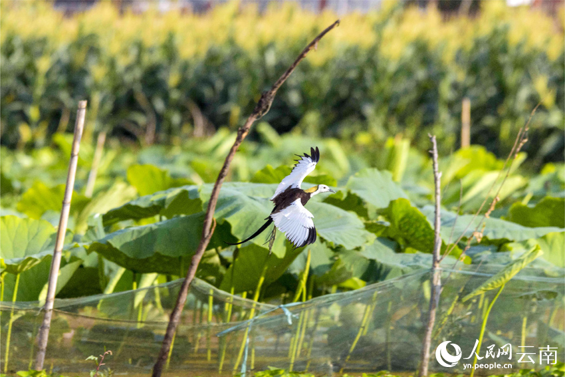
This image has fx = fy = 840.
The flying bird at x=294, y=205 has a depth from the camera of 304.8 cm.
